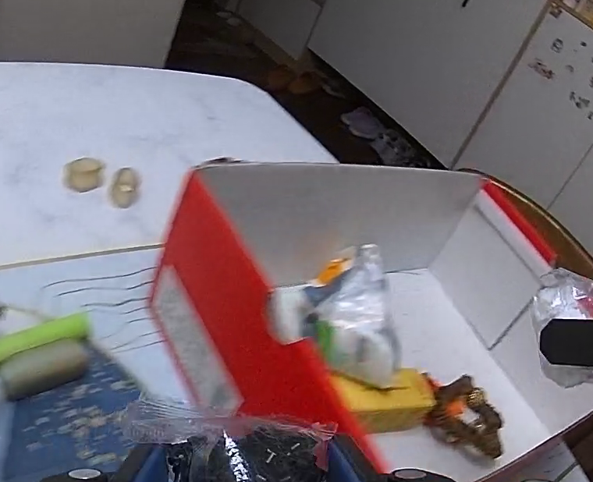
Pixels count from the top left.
**Does the surface at column 481, row 289 appear deeper in the image than the surface at column 591, row 25?**
No.

**Is the surface at column 30, row 245 nearer to the point the photo was taken from than the surface at column 150, row 16?**
Yes.

**Range to the surface at column 543, row 475? Round it.**
I'd say 40 centimeters.

